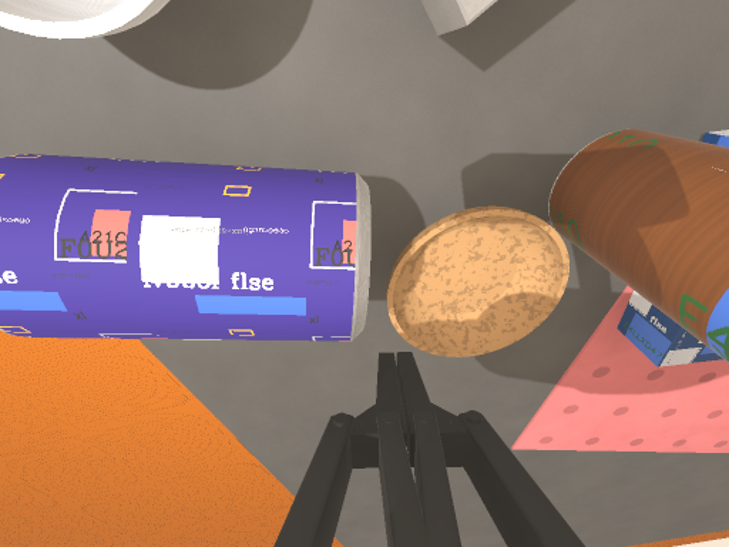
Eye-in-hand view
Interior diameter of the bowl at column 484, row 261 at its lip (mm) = 82
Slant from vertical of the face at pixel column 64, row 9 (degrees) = 21
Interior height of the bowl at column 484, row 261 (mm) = 18
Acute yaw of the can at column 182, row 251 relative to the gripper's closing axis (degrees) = 6
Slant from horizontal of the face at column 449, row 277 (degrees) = 0
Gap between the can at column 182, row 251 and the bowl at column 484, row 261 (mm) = 14
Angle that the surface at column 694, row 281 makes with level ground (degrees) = 90
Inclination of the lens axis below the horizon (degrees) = 57
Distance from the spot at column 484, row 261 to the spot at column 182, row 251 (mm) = 137
